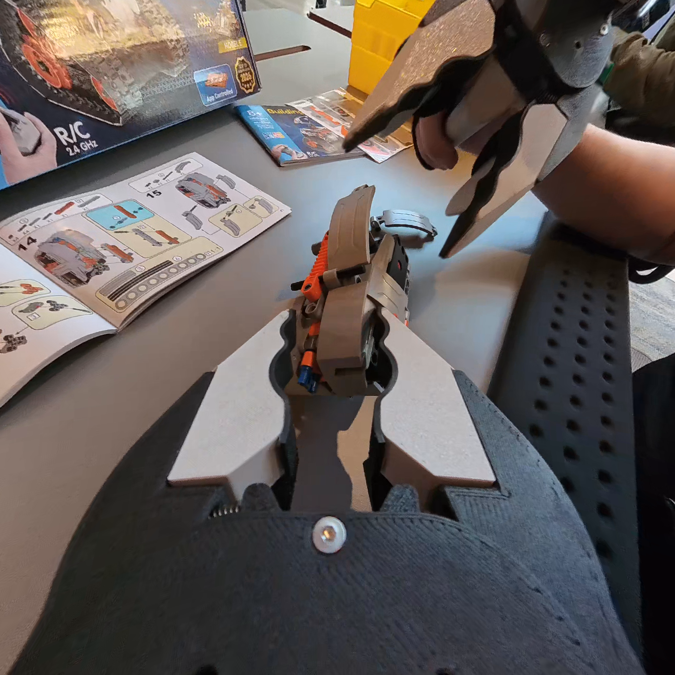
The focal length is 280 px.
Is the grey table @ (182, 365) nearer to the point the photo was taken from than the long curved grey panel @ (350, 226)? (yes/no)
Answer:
No.
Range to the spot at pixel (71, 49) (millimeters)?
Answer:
205 mm.
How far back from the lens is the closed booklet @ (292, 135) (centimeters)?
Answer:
34.9 cm.
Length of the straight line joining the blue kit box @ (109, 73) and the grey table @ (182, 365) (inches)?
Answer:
9.8 in.
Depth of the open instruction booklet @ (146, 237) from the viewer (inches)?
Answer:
8.6 in.
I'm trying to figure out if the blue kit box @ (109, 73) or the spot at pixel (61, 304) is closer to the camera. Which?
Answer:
The spot at pixel (61, 304).
